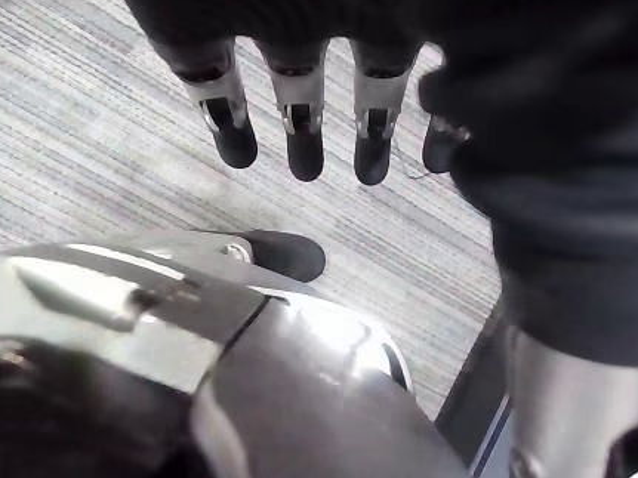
> In this picture, how far from the camera is pixel <430, 469> in centimetres? No need to be exact.
10cm
> depth from camera for pixel <145, 372>
Give it in centimetres. No need to be exact.
10cm
> I need to know if pixel <213, 83> is closer than 30cm to the camera.
Yep
> With pixel <222, 369> as zero, what's the depth of pixel <424, 203> in centimetres? No need to be exact.
48cm
> How far is pixel <324, 246> from where the picture was taken in centimetres? No need to be exact.
57cm
